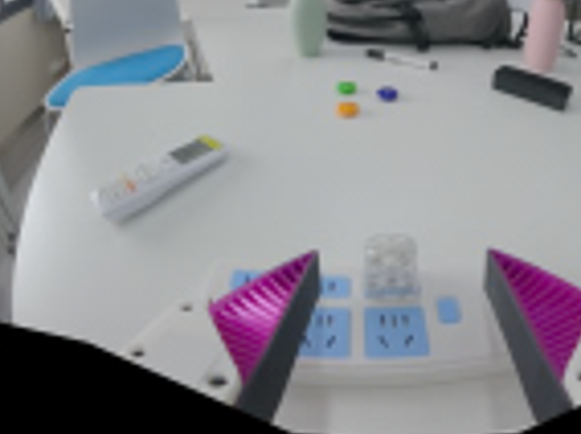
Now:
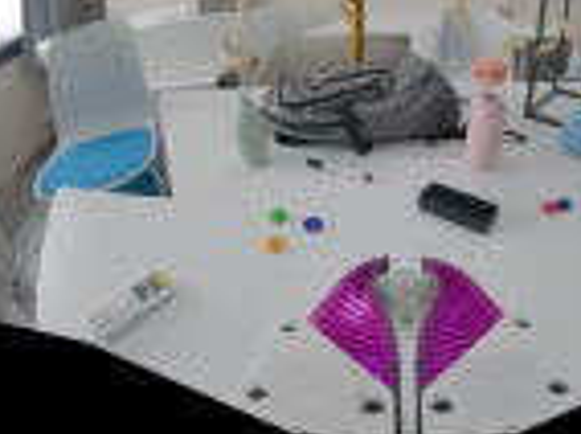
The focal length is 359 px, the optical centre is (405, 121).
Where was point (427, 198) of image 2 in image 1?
[502, 76]
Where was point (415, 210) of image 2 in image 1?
[489, 90]
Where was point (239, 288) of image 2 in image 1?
[310, 147]
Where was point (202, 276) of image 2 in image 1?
[261, 139]
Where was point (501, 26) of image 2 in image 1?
out of view
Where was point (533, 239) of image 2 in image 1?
out of view
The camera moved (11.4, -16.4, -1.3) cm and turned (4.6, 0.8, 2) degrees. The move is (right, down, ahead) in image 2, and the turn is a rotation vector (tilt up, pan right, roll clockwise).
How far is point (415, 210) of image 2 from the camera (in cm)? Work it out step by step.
Match in image 1: (489, 90)
Lens distortion: small
Without the rotation = (489, 90) rotated by (-4.6, -0.8, -2) degrees = (483, 116)
Shift in y = 116 - 210 = -94 px
Pixels from centre = 116 - 121 = -5 px
Depth = (focal length × move down - pixels from centre × move ahead) / shift = (359 × (-16.4) - (-5) × (-1.3)) / (-94) = (-5887.6 - 6.5) / (-94) = -5894.1 / (-94) = 62.7 cm
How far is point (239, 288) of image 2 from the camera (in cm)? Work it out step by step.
Match in image 1: (310, 147)
Lens distortion: too large to triangulate
Estimated depth ≈ 41.7 cm
